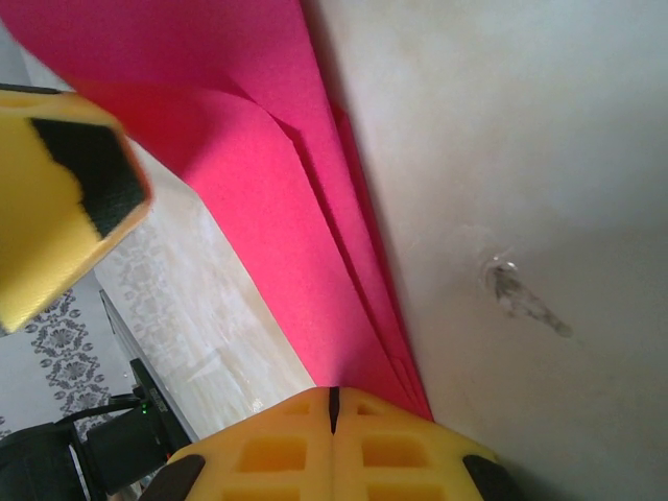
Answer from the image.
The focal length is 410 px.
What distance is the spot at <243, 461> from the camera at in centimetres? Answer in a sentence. The range from the camera to the spot at <243, 461> is 6.6 centimetres.
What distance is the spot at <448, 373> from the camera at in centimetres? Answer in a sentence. The range from the camera to the spot at <448, 373> is 6.7 centimetres.
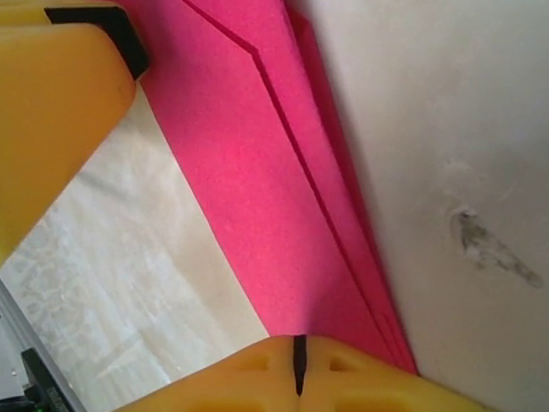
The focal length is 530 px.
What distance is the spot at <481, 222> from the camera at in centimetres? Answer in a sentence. The range from the camera to the spot at <481, 222> is 5.9 centimetres.
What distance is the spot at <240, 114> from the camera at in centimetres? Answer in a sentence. The range from the camera to the spot at <240, 114> is 8.9 centimetres.
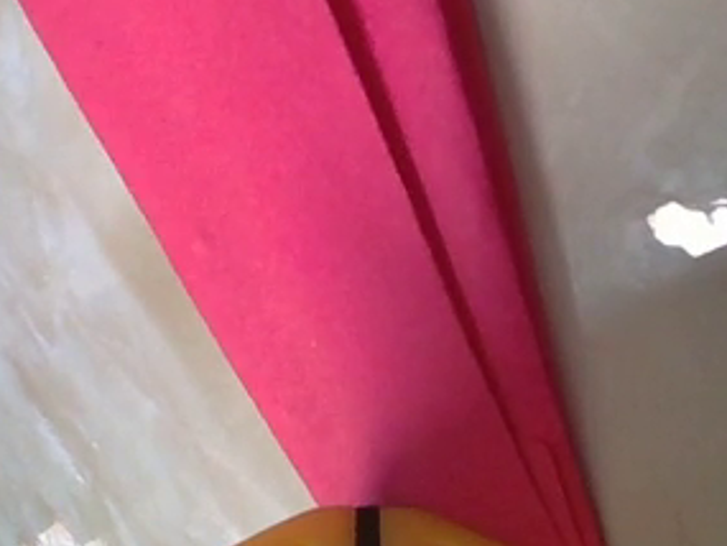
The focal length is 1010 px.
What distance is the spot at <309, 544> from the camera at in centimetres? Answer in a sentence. The range from the camera to the spot at <309, 544> is 8.4 centimetres.
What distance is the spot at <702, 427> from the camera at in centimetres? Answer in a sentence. The range from the camera to the spot at <702, 427> is 6.4 centimetres.
